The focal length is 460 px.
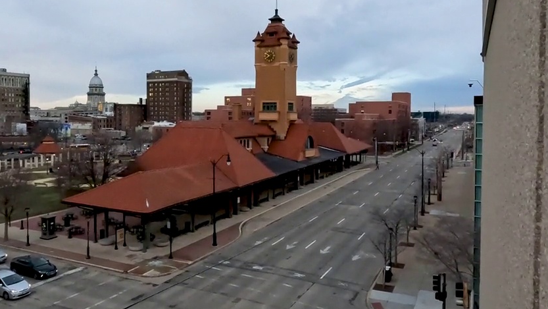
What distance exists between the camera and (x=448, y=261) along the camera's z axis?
18907 millimetres

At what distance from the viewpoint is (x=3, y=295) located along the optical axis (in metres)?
18.7

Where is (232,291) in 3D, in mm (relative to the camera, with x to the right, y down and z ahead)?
(-1809, 5823, 19829)

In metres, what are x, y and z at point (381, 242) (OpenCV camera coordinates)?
(5.50, 4.50, 24.35)

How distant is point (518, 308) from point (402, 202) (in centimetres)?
3858

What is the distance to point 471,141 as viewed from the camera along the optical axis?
266ft

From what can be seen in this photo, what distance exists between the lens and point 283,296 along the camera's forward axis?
63.9 feet

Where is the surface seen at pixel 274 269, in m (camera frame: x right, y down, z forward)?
(-0.02, 5.59, 22.89)

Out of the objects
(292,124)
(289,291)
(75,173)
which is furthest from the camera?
(292,124)

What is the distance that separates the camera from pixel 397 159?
77.1m

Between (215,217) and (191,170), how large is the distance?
3.77 m

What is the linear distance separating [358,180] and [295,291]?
33.8 m

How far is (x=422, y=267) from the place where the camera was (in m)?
24.0

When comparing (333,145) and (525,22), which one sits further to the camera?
(333,145)

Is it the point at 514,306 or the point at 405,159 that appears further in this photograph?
the point at 405,159

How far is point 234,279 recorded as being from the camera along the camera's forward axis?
2140cm

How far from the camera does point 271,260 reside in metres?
24.2

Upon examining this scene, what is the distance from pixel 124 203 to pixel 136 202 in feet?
2.38

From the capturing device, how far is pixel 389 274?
21810mm

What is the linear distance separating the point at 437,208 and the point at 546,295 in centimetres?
3892

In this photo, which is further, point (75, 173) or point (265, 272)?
point (75, 173)

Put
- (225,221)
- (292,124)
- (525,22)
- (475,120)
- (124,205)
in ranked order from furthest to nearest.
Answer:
(292,124)
(225,221)
(124,205)
(475,120)
(525,22)

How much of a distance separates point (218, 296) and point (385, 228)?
13.7 m
